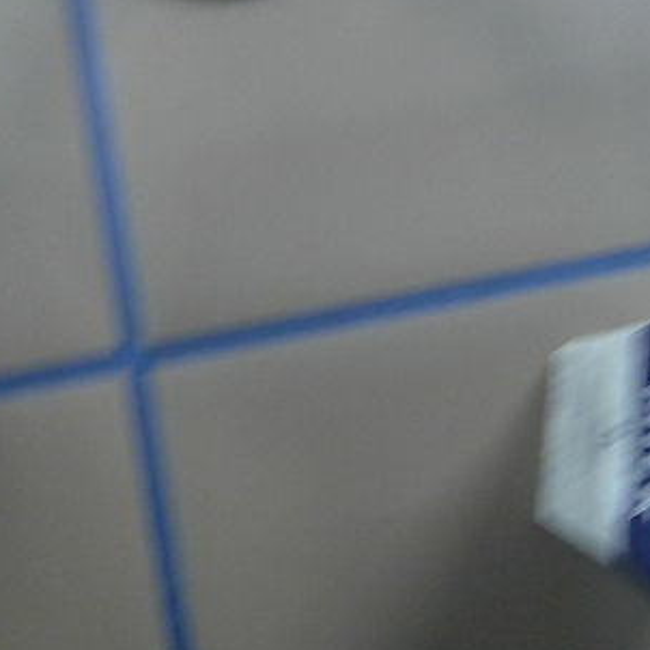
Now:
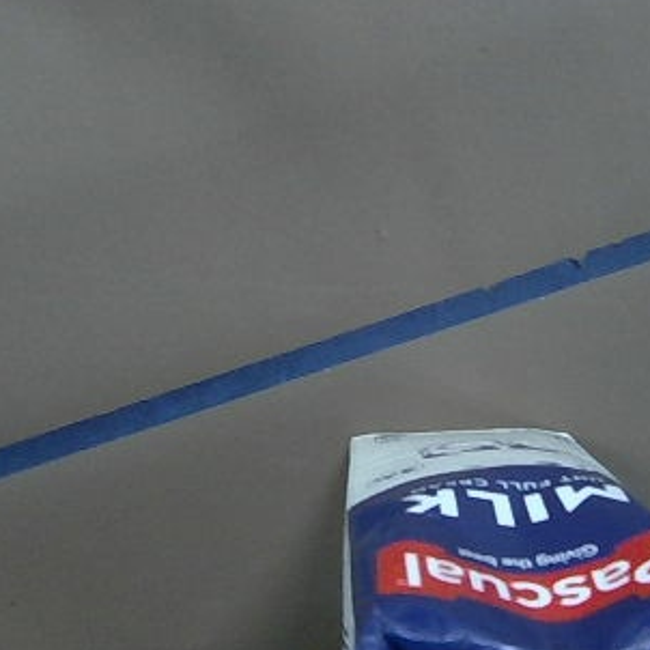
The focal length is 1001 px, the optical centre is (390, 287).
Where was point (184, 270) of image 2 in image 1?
[443, 196]
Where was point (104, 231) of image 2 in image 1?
[384, 158]
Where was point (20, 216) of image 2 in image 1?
[320, 138]
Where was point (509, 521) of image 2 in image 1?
out of view
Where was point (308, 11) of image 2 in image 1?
[563, 11]
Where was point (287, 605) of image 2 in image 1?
[493, 477]
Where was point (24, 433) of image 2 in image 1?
[300, 310]
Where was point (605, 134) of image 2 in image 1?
out of view
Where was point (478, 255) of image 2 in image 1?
out of view
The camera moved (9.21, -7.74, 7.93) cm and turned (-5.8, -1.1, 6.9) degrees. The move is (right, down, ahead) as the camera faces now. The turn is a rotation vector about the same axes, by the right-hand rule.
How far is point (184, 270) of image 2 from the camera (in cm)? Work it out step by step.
Same point in image 1: (443, 196)
Lens distortion: small
Without the rotation = (443, 196) rotated by (5.8, 1.1, -6.9) degrees = (446, 86)
Parallax in x = 446 − 184 = 262 px
Pixels from centre = 446 − 390 = 56 px
Depth = (focal length × move right − pixels from centre × move ahead) / parallax = (1001 × 9.21 − 56 × 7.93) / 262 = (9219.21 − 444.08) / 262 = 8775.13 / 262 = 33.5 cm
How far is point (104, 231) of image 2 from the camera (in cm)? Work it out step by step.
Same point in image 1: (384, 158)
Lens distortion: small
Without the rotation = (384, 158) rotated by (5.8, 1.1, -6.9) degrees = (381, 54)
Parallax in x = 381 − 104 = 277 px
Pixels from centre = 381 − 390 = -9 px
Depth = (focal length × move right − pixels from centre × move ahead) / parallax = (1001 × 9.21 − (-9) × 7.93) / 277 = (9219.21 − (-71.37)) / 277 = 9290.58 / 277 = 33.5 cm
